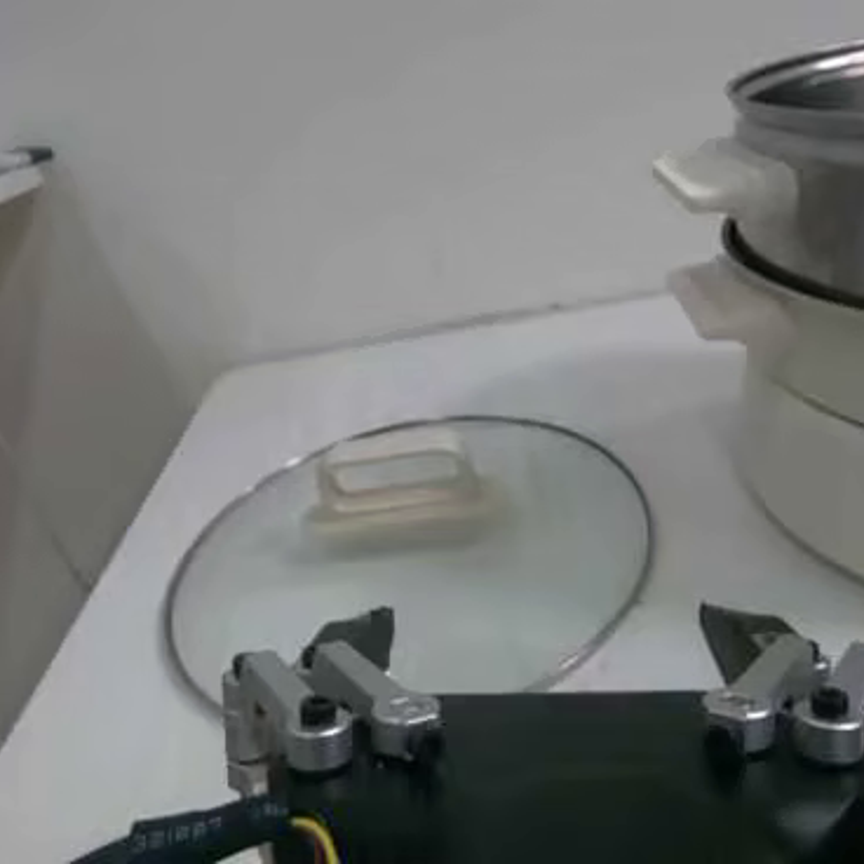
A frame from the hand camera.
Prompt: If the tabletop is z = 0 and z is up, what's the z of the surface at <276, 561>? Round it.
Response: 0 inches

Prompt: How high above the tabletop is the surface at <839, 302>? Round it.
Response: 6 inches

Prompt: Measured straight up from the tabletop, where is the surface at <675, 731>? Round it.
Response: 6 inches

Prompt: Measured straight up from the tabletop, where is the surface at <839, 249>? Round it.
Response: 7 inches

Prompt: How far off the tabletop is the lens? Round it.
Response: 11 inches

